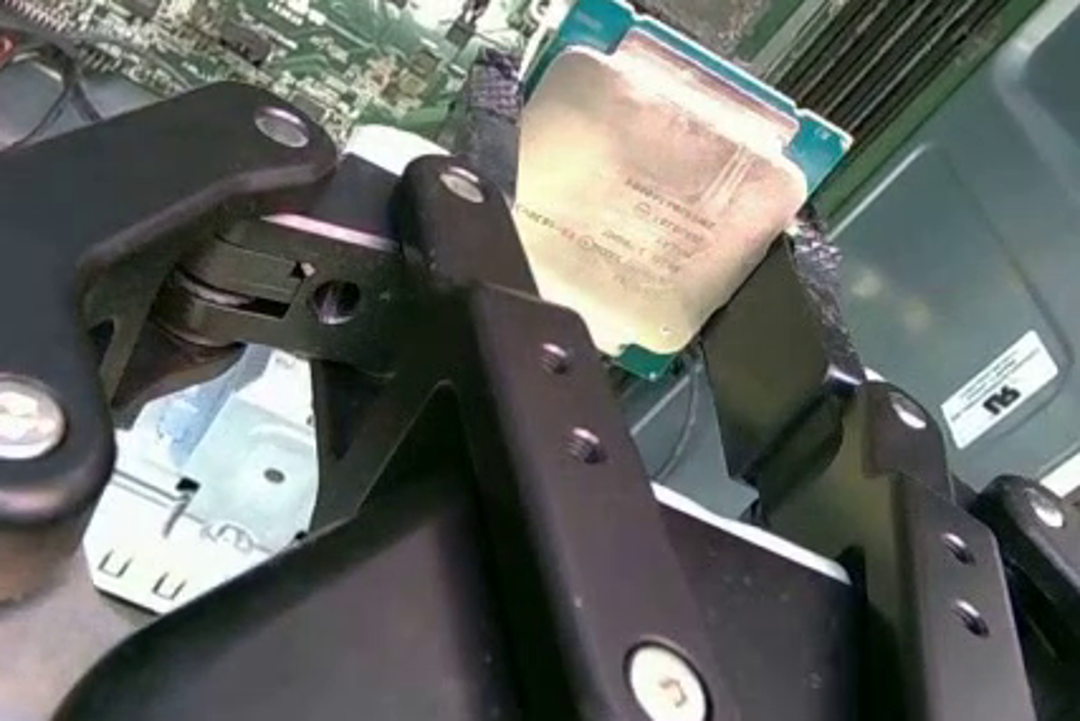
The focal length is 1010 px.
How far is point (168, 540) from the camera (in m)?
0.320
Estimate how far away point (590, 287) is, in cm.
15.3
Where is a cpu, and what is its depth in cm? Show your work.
Location: (674, 158)
Edges: (520, 115), (758, 264)
Span in pixels = √((758 − 520)² + (264 − 115)²) = 281 px
True span ≈ 4.3 cm
Distance from the camera = focal length × true span ÷ span in pixels = 1010 × 4.3 ÷ 281 = 15.5 cm
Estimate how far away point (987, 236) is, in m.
0.268
